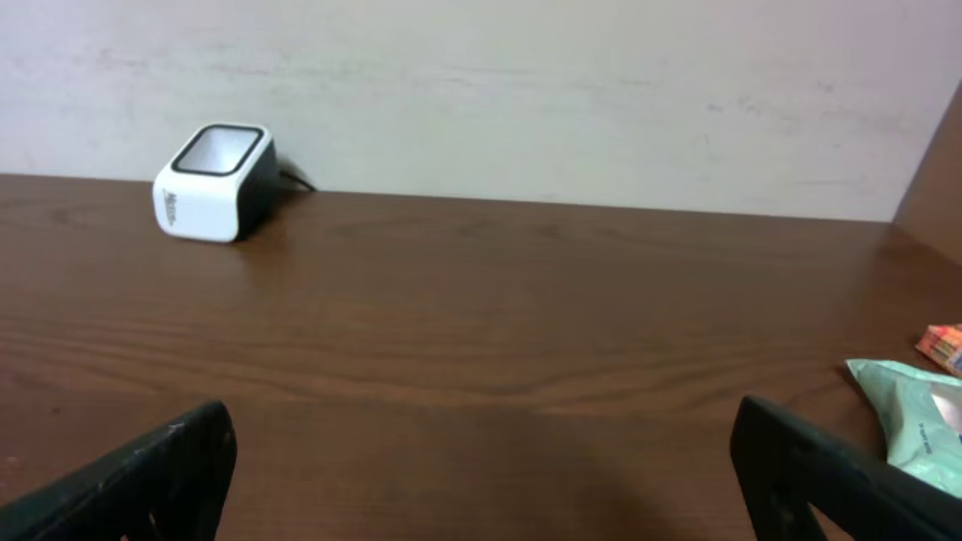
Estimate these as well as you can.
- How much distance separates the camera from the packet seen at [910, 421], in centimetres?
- Approximately 29.5 centimetres
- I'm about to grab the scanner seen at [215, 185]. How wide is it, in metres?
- Approximately 0.121 metres
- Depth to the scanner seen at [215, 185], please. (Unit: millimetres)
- Approximately 461 millimetres
